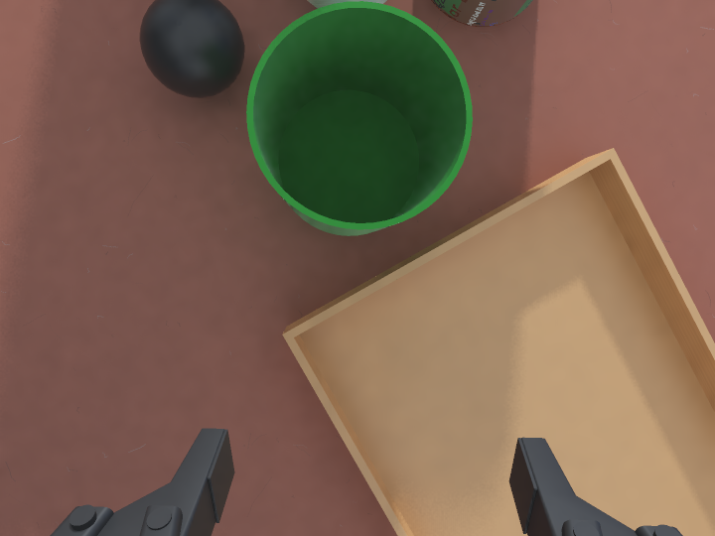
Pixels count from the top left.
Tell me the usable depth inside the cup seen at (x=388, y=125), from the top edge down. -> 0.097 m.
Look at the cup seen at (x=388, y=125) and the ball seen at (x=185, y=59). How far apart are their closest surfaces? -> 0.030 m.
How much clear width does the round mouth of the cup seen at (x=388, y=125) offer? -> 0.083 m.
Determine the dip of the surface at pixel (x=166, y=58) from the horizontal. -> 39°.
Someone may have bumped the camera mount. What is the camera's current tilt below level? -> 86°.
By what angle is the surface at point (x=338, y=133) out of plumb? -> 90°.
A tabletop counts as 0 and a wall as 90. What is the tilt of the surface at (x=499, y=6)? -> 90°.
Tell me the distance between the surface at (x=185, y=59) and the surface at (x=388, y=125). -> 0.114 m.
